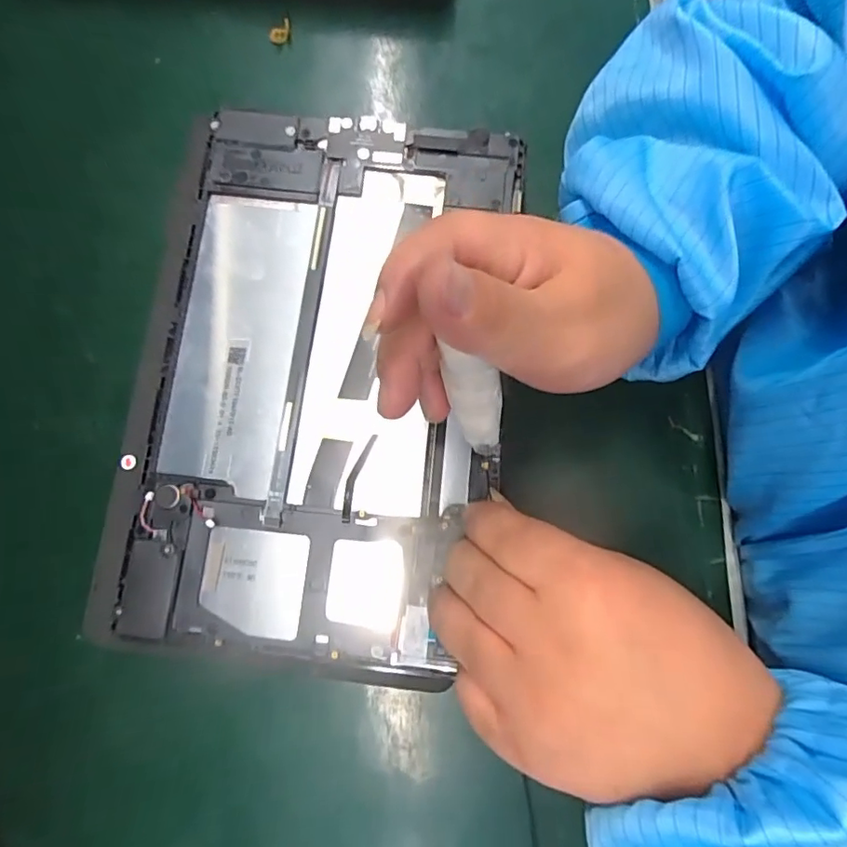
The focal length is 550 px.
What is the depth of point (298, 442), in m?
0.234
